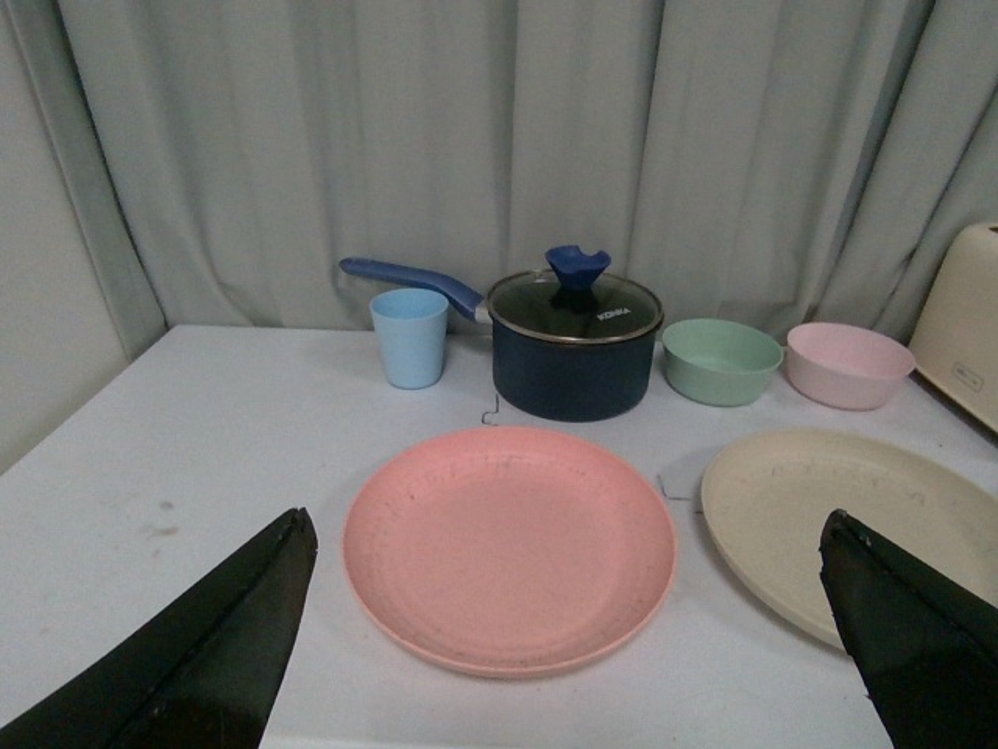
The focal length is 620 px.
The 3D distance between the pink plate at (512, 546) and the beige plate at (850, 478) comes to 292 mm.
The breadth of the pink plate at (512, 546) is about 218 mm.
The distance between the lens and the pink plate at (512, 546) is 442 mm.
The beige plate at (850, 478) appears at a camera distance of 511 mm.
